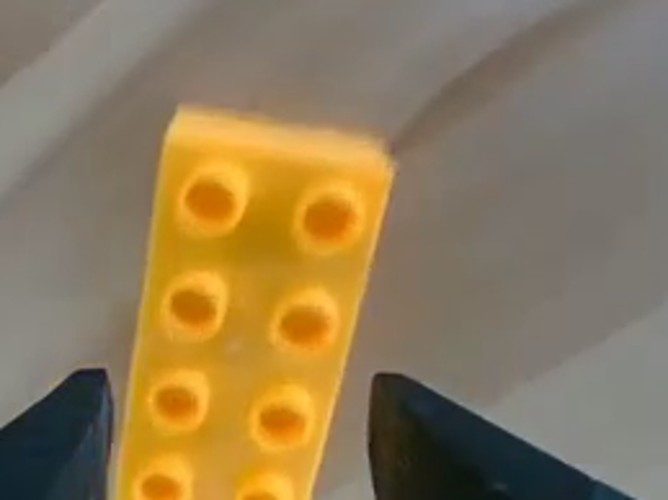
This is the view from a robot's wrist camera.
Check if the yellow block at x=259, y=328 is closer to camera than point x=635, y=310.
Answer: Yep
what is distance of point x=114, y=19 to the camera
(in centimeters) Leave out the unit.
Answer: 12.3
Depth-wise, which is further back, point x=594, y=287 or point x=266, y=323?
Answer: point x=594, y=287
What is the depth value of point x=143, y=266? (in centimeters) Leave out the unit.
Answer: 13.6
